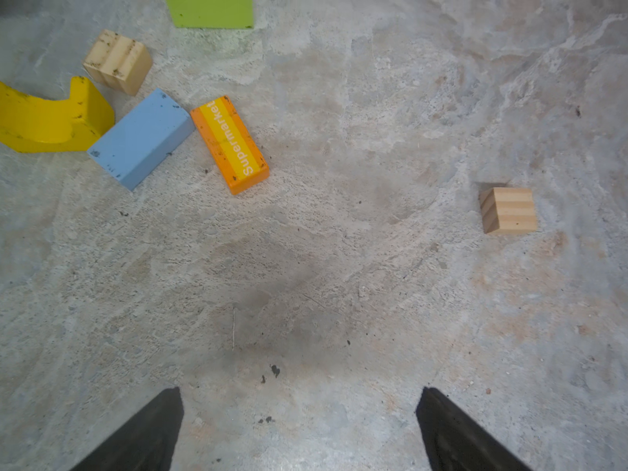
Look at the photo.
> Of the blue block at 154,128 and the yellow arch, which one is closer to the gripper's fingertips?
the blue block
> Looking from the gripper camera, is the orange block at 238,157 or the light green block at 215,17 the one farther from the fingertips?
the light green block
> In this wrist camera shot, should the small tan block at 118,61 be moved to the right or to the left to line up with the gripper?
right
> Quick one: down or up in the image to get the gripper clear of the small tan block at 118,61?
down
